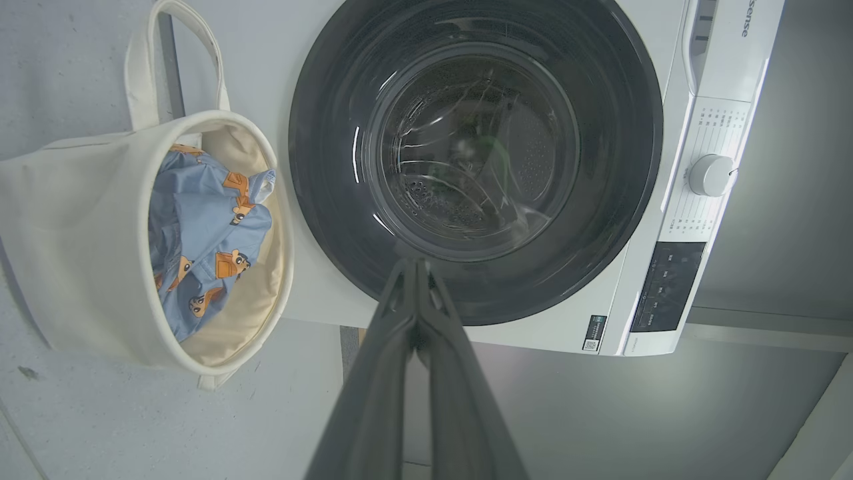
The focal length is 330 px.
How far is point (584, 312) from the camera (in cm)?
51.7
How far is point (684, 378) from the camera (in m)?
1.136
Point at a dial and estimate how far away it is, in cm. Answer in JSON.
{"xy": [712, 179], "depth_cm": 44.4}
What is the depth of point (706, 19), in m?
0.387
